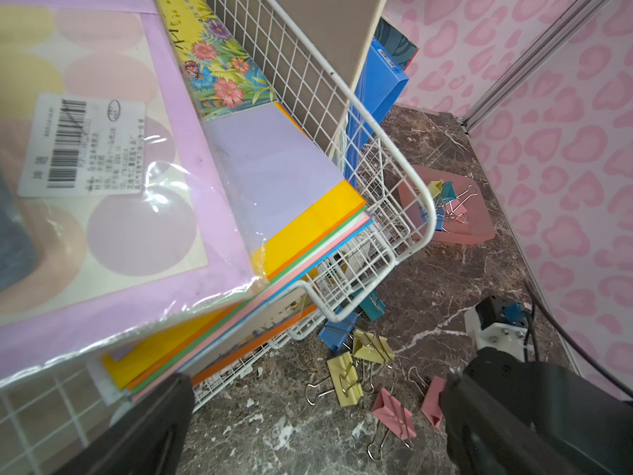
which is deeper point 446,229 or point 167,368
point 446,229
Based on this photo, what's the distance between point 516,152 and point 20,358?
88.4 cm
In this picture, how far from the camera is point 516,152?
67.9 cm
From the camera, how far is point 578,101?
56.6 cm
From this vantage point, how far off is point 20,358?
8.3 cm
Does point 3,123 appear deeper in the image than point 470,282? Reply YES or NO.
NO
